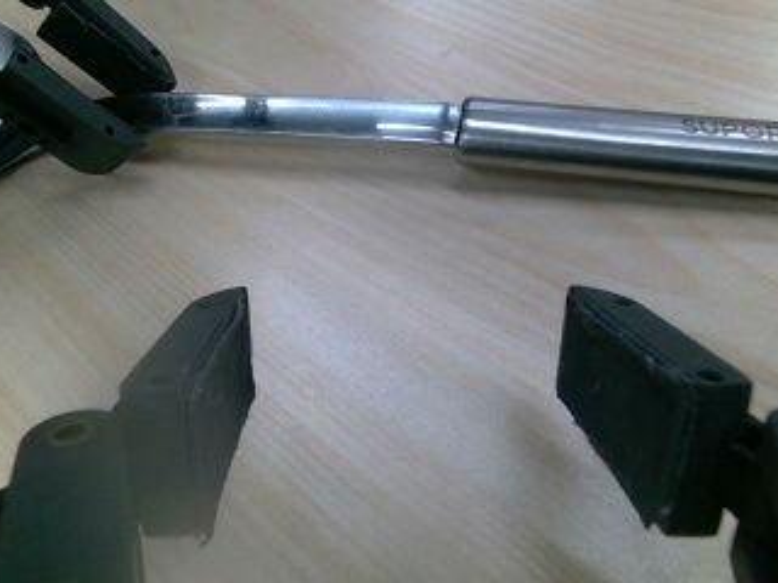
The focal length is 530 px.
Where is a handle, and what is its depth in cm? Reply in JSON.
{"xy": [747, 156], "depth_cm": 13.7}
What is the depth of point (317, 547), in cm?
11.5
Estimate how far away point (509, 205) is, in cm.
15.2
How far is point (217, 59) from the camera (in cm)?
19.9
